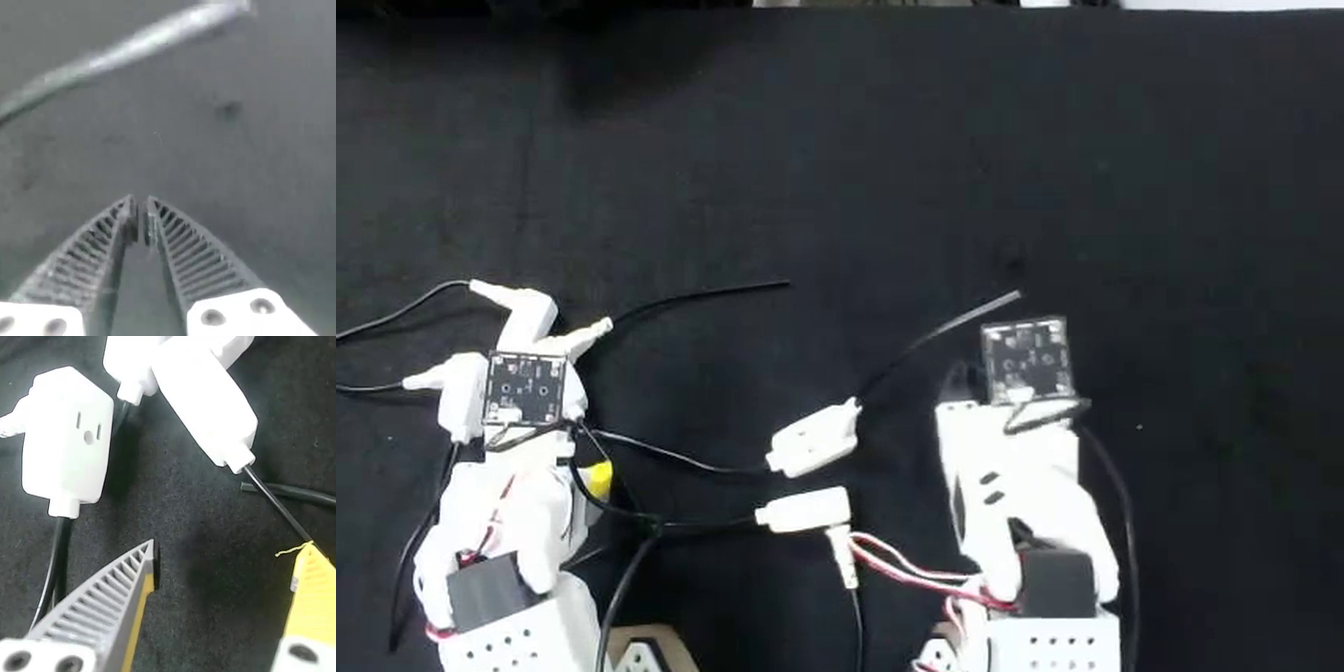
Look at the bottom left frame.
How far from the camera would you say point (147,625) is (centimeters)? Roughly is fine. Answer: 14 cm
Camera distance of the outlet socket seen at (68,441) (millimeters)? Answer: 120 mm
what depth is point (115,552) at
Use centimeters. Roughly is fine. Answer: 15 cm
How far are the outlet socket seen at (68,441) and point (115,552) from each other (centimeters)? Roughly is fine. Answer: 5 cm
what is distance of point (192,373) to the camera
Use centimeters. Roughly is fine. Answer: 12 cm
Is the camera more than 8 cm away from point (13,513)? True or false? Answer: true
